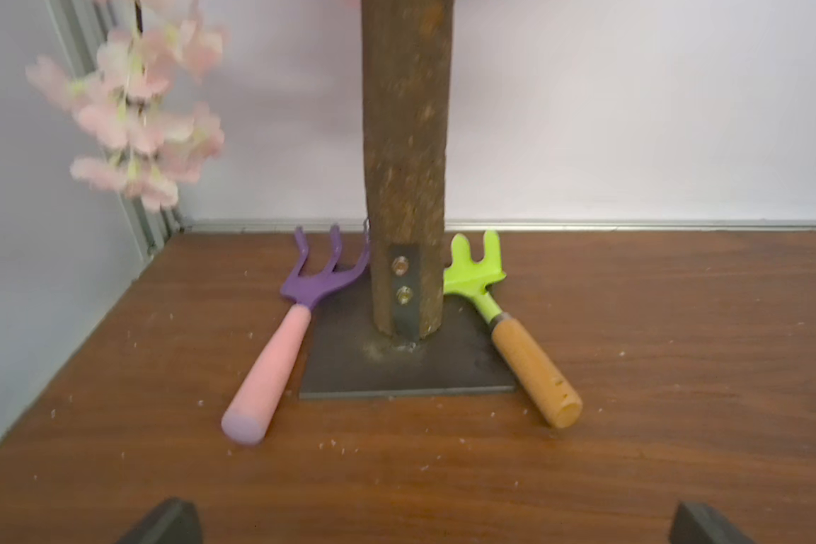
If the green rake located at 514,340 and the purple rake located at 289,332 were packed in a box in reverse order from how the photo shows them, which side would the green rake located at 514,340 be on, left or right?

left

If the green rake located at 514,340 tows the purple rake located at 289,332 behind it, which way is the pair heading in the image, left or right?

right

